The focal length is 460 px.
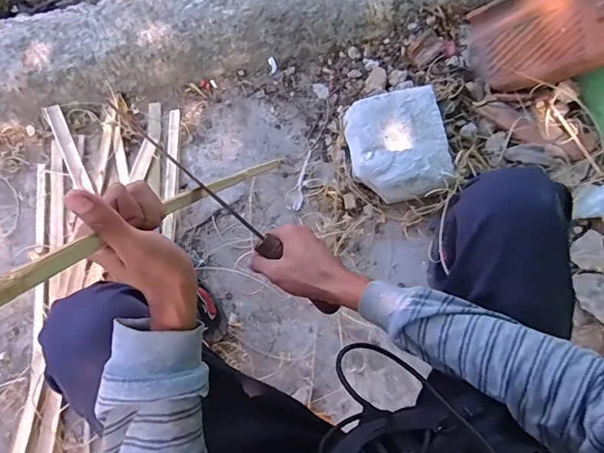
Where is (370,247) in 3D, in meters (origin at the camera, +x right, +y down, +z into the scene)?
(0.152, 0.048, 1.037)

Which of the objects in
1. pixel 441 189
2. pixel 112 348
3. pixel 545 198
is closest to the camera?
pixel 112 348

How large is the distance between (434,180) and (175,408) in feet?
2.485

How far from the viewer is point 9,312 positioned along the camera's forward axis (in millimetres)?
963

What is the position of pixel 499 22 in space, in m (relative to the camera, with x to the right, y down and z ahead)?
(0.466, -0.482, 1.104)

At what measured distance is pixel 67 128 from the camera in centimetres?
104.8

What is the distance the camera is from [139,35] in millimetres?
1060

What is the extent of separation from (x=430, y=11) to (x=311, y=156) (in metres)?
0.478

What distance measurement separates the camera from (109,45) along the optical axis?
105.4cm

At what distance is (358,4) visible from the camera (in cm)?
113.0

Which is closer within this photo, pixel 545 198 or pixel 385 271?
pixel 545 198

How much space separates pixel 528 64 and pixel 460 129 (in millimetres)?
211

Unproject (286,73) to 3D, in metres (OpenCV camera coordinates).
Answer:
(-0.041, -0.385, 1.145)

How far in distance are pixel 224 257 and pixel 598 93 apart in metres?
0.890

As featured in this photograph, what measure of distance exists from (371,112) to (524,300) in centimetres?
61.2

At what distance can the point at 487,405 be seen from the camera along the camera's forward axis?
1.481 ft

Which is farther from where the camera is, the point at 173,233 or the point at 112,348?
the point at 173,233

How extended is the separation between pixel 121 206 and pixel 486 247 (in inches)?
14.62

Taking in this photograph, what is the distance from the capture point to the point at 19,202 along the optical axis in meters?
1.031

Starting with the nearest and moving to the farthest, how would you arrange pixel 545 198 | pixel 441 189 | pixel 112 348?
1. pixel 112 348
2. pixel 545 198
3. pixel 441 189

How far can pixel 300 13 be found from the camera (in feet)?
3.686

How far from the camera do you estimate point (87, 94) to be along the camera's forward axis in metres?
1.074
